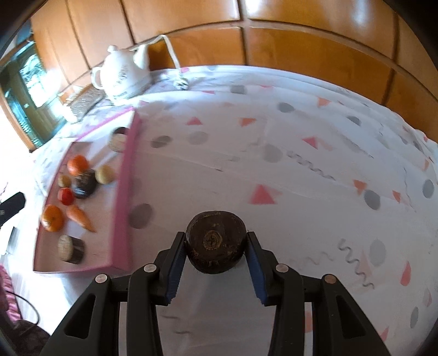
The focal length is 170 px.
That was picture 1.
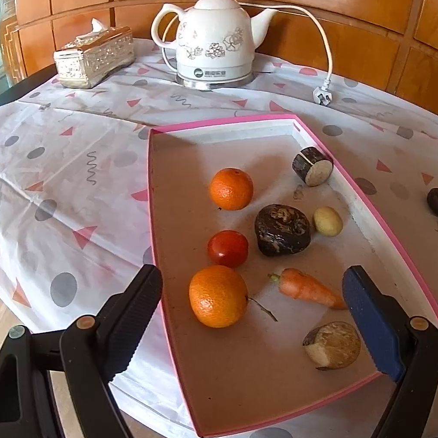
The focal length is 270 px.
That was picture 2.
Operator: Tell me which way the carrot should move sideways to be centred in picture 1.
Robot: right
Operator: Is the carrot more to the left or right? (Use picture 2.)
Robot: right
